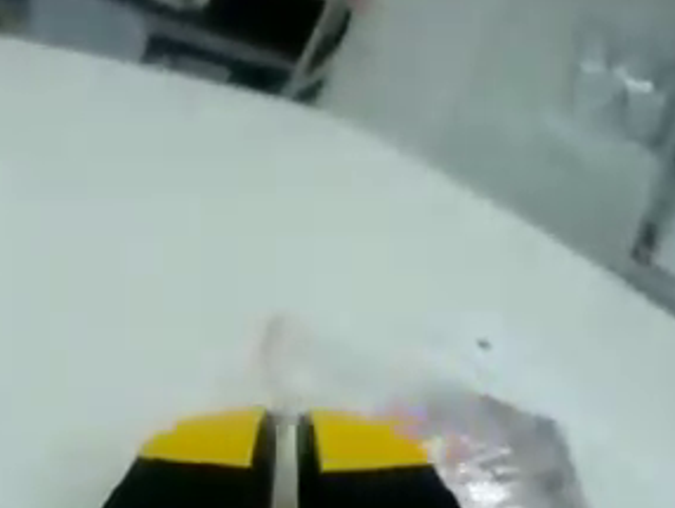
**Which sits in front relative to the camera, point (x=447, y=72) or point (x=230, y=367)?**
point (x=230, y=367)

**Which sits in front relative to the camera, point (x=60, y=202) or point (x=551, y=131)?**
point (x=60, y=202)

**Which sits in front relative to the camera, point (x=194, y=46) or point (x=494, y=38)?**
point (x=194, y=46)

